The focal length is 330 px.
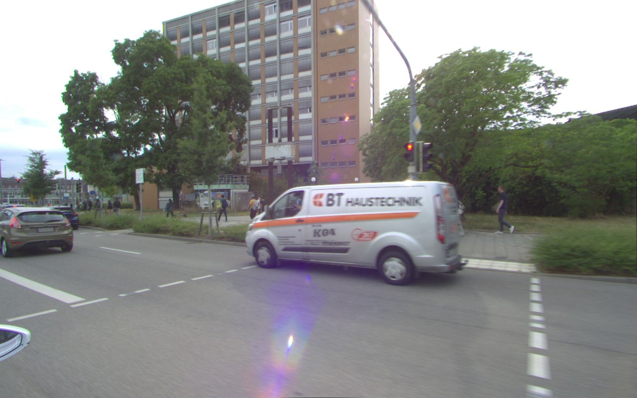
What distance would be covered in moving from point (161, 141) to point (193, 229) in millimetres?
28704

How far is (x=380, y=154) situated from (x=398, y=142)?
7.41 feet

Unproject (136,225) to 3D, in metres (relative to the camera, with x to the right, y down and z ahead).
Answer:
(-9.77, 1.03, 17.44)

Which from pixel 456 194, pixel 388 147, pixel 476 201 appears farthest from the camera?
pixel 476 201

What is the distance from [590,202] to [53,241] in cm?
2344

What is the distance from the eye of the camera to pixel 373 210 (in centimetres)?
651

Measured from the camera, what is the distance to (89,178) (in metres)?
20.9

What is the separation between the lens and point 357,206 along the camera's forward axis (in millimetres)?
6700

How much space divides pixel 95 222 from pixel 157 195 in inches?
1438

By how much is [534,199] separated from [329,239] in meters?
20.8

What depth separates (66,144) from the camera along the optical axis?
119ft

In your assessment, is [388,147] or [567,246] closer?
[567,246]

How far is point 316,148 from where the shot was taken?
185 ft

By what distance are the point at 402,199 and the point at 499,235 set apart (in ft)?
27.7

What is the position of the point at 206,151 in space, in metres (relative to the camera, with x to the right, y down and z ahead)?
(-4.53, -2.08, 13.14)

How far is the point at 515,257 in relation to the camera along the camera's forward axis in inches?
345

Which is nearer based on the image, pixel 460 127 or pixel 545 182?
pixel 460 127

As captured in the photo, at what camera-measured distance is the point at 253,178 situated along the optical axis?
41.3 m

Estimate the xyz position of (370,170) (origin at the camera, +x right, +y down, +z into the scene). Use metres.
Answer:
(2.86, -1.83, 18.10)

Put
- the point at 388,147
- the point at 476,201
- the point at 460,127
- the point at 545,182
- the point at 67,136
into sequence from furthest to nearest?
the point at 67,136 → the point at 476,201 → the point at 545,182 → the point at 388,147 → the point at 460,127

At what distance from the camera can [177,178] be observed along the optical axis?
114 ft

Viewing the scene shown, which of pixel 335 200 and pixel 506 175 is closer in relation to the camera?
pixel 335 200

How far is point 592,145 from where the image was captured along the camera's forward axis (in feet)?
43.2
